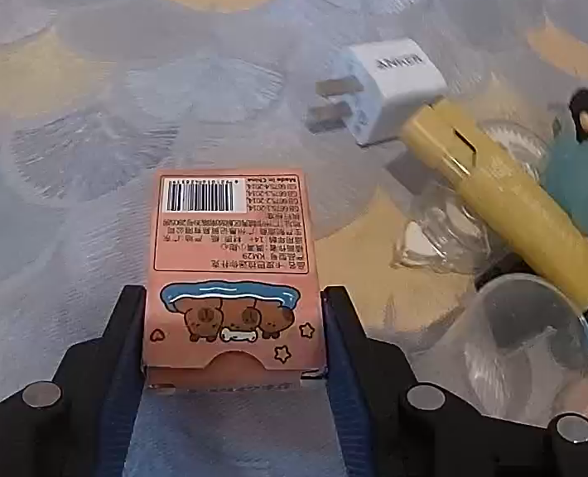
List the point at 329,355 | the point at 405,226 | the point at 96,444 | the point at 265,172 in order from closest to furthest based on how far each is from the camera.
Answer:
the point at 96,444, the point at 329,355, the point at 265,172, the point at 405,226

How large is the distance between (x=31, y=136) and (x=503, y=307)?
0.156 m

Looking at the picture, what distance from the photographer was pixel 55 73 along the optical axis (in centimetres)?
16.0

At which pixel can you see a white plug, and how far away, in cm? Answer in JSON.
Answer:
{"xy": [382, 93], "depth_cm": 15.1}

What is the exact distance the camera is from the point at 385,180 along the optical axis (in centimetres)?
16.5

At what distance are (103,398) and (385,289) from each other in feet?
0.294

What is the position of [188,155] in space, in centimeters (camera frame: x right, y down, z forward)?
(-3.3, -2.6, 15.4)

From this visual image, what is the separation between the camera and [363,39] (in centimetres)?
19.4

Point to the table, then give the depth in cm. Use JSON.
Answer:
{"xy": [88, 15], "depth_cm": 17.9}

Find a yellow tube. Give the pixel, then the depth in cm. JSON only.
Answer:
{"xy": [502, 197], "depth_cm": 13.7}

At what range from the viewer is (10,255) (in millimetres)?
125

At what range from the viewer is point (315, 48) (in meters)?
0.189

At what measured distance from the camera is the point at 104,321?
0.403 ft

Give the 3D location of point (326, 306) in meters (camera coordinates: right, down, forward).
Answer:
(0.007, 0.015, 0.114)

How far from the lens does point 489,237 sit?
14.6cm

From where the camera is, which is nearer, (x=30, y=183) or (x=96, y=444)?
(x=96, y=444)

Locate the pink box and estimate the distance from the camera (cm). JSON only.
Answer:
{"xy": [233, 271], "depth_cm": 11.4}

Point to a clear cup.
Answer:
(527,345)

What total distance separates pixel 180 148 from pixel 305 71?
60mm

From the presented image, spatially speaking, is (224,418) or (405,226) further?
(405,226)

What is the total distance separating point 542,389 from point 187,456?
0.103m

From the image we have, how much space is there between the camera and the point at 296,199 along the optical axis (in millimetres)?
126
